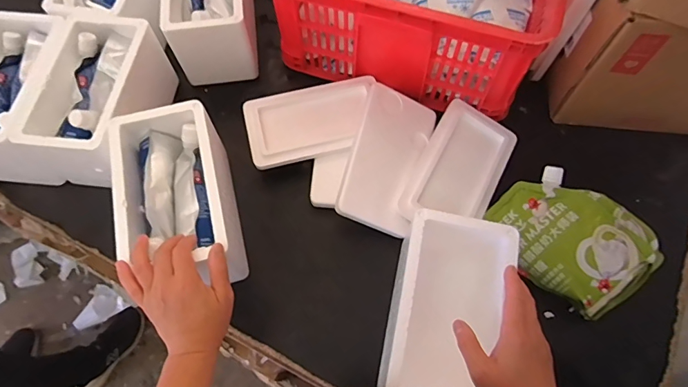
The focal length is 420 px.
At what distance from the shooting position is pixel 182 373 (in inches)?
16.57

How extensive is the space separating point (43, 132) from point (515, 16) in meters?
0.71

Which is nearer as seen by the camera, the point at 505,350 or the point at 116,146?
the point at 505,350

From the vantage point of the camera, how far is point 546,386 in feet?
1.32

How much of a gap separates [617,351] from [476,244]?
0.23 metres

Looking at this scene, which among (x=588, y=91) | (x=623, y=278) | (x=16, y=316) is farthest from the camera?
(x=16, y=316)

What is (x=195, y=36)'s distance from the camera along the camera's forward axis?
64.4 cm

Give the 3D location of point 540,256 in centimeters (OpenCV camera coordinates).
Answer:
(26.9, 8.6, 57.4)

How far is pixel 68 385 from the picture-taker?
117.6cm

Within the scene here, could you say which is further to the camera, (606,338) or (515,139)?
(515,139)

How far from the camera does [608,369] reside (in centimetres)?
55.5

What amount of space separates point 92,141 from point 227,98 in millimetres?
248

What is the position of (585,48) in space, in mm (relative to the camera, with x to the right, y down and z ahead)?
(349, -210, 606)

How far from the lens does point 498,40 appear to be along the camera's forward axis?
54.1 centimetres

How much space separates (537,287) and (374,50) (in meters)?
0.43

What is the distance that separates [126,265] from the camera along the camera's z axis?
472 mm

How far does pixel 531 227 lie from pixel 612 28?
27.7 cm

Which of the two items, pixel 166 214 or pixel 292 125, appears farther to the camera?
pixel 292 125

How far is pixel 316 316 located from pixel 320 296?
0.097 feet

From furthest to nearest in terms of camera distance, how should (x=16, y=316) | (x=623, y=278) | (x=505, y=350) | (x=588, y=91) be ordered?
1. (x=16, y=316)
2. (x=588, y=91)
3. (x=623, y=278)
4. (x=505, y=350)

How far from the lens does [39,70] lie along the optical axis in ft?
1.95

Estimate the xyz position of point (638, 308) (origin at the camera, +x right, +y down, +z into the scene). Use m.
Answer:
(0.406, 0.159, 0.577)

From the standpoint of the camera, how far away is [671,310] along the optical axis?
58.0 cm
